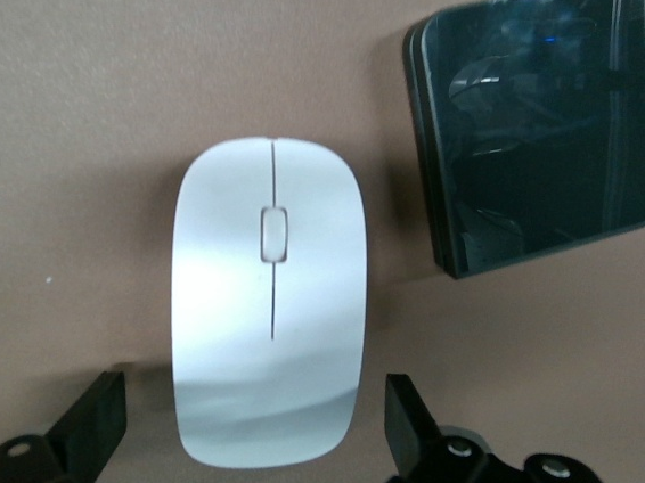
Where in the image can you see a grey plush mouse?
grey plush mouse not found

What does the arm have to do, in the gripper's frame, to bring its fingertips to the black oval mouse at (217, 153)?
not in this picture

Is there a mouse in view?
yes

